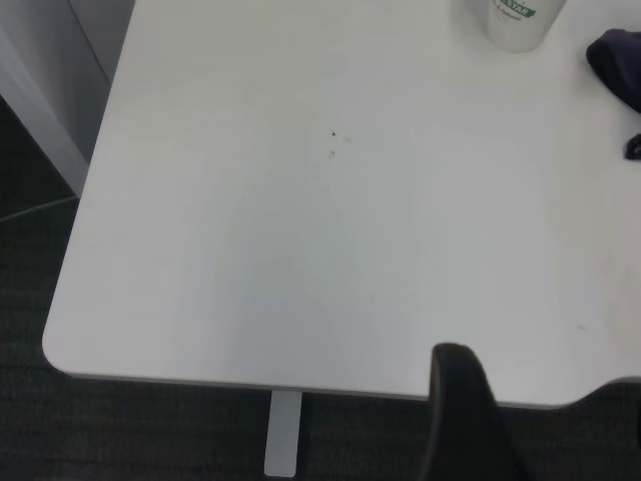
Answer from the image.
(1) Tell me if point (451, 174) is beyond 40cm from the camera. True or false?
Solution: True.
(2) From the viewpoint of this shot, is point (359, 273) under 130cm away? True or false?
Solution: True.
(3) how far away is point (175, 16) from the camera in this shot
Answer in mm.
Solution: 648mm from the camera.
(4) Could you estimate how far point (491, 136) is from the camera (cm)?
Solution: Roughly 56.9cm.
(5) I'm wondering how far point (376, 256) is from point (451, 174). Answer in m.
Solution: Around 0.106m, point to point.
